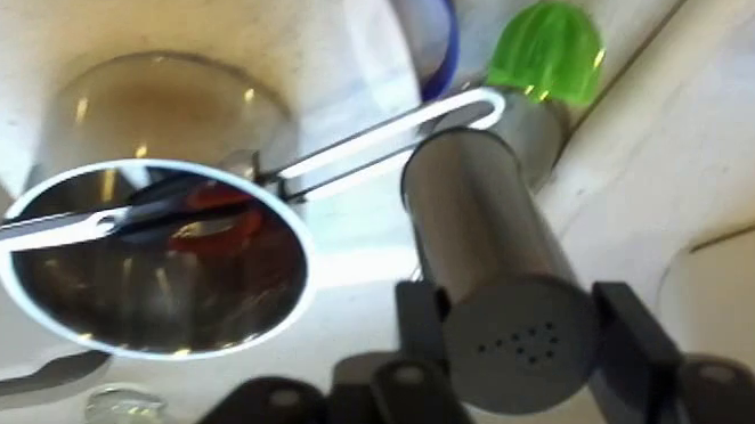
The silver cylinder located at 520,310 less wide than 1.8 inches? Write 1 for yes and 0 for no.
1
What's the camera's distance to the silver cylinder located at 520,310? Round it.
The silver cylinder located at 520,310 sits about 6 inches away.
